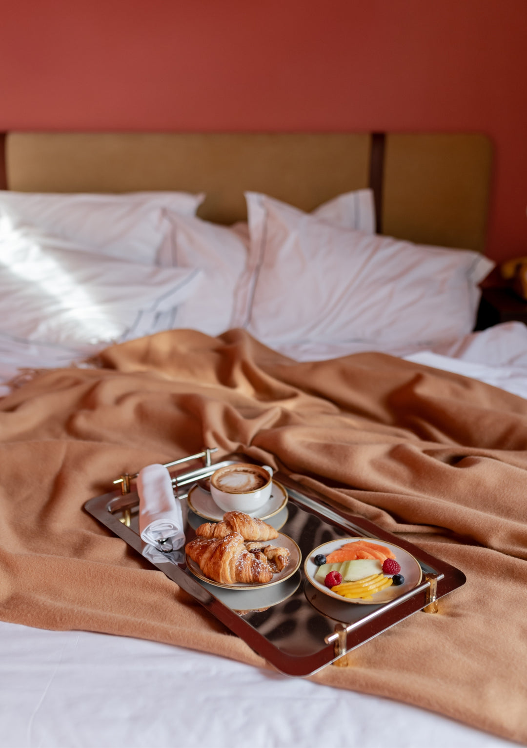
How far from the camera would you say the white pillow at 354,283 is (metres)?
2.61 metres
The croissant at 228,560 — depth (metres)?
1.40 metres
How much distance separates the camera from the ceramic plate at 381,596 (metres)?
1.38 metres
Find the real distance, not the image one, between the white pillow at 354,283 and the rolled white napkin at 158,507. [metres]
1.20 metres
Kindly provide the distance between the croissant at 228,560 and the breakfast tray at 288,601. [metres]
0.09 metres
